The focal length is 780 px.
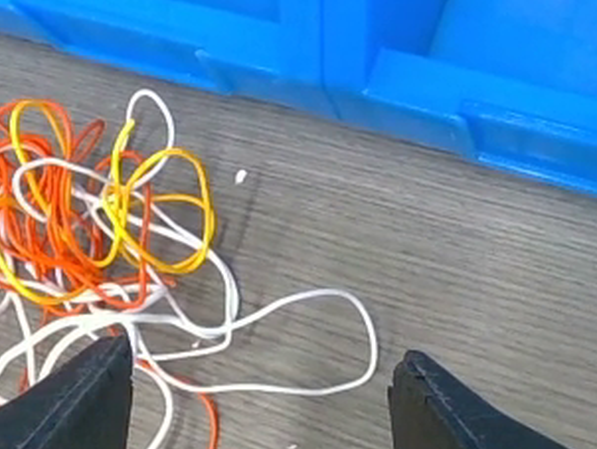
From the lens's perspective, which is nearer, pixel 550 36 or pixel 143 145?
pixel 550 36

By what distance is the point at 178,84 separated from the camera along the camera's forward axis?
0.268 metres

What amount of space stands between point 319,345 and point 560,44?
4.98 inches

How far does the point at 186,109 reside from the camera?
0.957ft

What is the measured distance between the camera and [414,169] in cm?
26.4

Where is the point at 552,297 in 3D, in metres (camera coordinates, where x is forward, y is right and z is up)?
(0.244, 0.079, -0.023)

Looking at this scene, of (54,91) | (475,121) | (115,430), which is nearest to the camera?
(115,430)

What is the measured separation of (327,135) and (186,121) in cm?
5.4

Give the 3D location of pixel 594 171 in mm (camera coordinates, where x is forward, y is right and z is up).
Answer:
(214, 80, 14)

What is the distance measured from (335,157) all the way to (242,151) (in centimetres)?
3.4

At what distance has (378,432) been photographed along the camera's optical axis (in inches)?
9.70

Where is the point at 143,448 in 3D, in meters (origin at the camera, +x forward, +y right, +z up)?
(0.264, -0.054, -0.078)

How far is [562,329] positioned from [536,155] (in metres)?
0.058

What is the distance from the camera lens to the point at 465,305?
24.9cm

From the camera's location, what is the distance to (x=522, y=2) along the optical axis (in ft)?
0.873

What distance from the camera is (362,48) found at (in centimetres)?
20.7

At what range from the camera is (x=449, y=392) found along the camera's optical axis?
0.117 meters

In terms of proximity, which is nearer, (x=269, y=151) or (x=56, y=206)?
(x=56, y=206)

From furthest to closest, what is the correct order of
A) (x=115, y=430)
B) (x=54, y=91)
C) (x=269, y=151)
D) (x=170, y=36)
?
1. (x=54, y=91)
2. (x=269, y=151)
3. (x=170, y=36)
4. (x=115, y=430)

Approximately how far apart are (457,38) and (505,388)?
0.387 feet

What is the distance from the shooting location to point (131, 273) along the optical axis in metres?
0.265

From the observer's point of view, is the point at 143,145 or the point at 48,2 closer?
the point at 48,2
